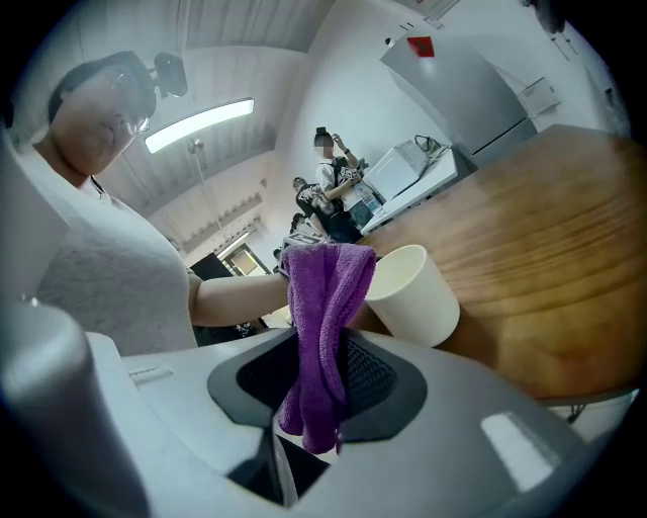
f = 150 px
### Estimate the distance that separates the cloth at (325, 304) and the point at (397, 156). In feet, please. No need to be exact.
3 ft.

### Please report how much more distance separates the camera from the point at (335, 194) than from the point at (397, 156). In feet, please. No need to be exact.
2 ft.

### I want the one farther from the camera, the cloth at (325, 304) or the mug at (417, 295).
The mug.

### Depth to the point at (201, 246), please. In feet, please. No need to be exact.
11 ft.

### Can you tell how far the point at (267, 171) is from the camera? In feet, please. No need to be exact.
11 ft.

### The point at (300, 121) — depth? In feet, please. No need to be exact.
6 ft.

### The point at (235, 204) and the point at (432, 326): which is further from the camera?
The point at (235, 204).

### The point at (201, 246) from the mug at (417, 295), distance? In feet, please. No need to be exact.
15 ft.

